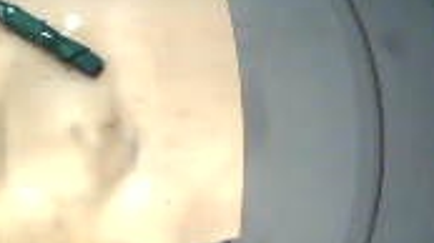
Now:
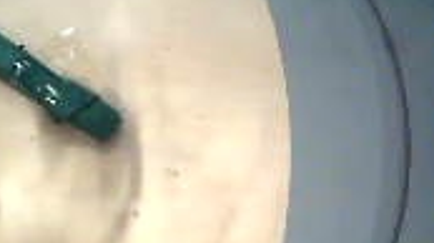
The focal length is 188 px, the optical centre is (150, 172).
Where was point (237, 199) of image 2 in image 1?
[192, 126]
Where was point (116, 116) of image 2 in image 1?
[103, 60]
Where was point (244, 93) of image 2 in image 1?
[196, 51]
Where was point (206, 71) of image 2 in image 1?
[165, 36]
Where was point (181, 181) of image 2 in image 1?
[146, 107]
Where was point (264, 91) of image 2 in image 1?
[215, 50]
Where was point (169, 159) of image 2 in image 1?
[136, 91]
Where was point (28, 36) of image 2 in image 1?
[46, 17]
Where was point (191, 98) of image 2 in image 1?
[153, 54]
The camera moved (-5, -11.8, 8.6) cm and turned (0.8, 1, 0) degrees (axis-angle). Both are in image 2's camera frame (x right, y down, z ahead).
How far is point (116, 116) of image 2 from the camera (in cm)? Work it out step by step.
Same point in image 1: (103, 60)
Lens distortion: too large to triangulate
Estimated depth ≈ 18.4 cm
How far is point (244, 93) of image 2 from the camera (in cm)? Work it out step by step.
Same point in image 1: (196, 51)
Lens distortion: too large to triangulate
Estimated depth ≈ 24.0 cm
